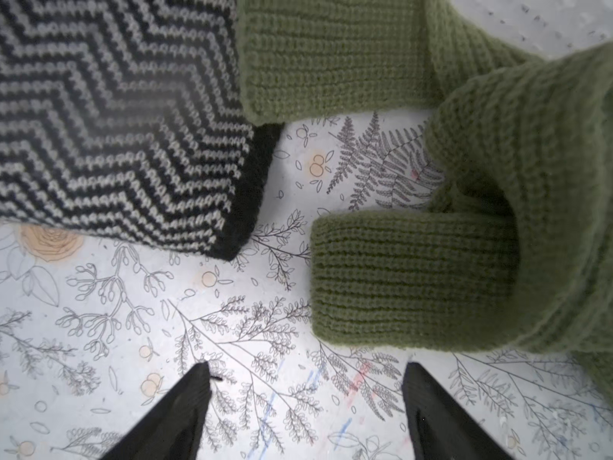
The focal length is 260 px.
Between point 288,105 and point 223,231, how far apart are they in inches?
2.95

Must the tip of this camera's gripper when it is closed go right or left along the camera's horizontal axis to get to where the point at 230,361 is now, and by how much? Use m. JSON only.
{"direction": "left", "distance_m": 0.048}

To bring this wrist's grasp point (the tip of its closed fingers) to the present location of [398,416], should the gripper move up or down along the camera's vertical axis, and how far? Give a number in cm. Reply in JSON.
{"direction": "down", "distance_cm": 6.2}

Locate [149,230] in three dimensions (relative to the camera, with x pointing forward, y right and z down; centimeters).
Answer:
(12.3, -7.5, 0.0)

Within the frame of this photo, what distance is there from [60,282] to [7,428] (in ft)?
0.27

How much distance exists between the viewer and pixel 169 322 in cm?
15.8

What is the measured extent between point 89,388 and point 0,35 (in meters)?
0.17

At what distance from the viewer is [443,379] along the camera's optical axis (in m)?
0.17

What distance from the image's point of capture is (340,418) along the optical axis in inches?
6.48

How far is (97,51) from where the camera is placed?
112 millimetres

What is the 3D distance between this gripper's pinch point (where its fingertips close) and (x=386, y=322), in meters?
0.07

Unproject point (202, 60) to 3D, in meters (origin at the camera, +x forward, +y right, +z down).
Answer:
(0.125, -0.050, -0.077)

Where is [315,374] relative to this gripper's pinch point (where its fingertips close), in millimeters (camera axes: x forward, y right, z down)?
(69, 5, 35)

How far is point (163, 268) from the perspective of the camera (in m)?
0.16

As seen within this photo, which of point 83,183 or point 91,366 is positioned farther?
point 91,366

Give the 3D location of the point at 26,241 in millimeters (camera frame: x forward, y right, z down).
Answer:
(153, -167, 6)

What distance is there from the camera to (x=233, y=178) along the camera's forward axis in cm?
13.5

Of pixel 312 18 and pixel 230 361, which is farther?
pixel 230 361

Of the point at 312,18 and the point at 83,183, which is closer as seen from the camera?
the point at 83,183

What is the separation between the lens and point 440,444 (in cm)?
7.2

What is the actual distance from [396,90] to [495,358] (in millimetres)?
179

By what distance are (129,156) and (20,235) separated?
0.334ft

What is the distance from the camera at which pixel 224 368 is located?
160mm

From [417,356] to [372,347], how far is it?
0.03 meters

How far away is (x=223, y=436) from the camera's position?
6.24 inches
